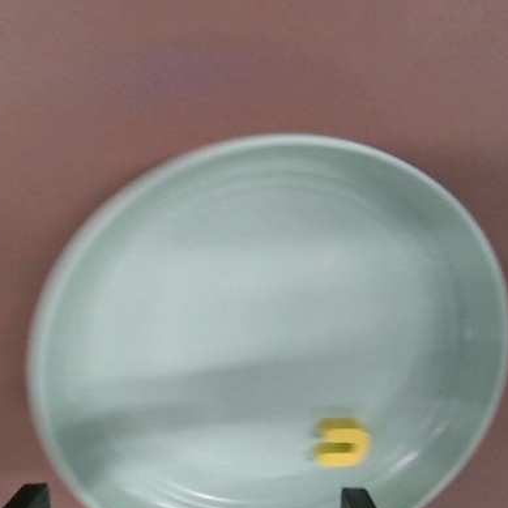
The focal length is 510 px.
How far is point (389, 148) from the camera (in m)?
0.205
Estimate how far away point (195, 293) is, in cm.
21.5
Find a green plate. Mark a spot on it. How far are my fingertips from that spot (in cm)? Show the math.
Where the fingertips would meet: pixel (199, 499), depth: about 16.4 cm
Green plate: pixel (204, 301), depth: about 21.6 cm
Ahead = object depth - fingertip depth = 21.6 - 16.4 = 5.2 cm
Right of the fingertips: about -0.1 cm
Down from the fingertips: about -6.6 cm
Straight-line distance = sqrt(ahead^2 + right^2 + down^2) = sqrt(5.2^2 + (-0.1)^2 + (-6.6)^2) = 8.4 cm
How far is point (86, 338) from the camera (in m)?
0.210
